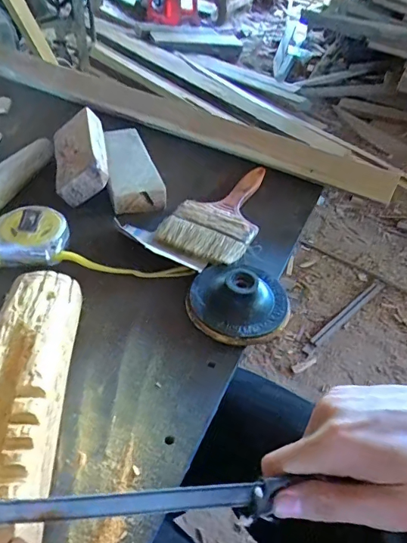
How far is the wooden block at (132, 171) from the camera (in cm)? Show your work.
Edge pixels: (134, 128), (134, 213)
Real size ~ 10.1 cm
Size in pixels = 213 - 128 = 85 px
Focal length ~ 430 px
Distance = focal length * real size / size in pixels = 430 * 10.1 / 85 = 51.1 cm
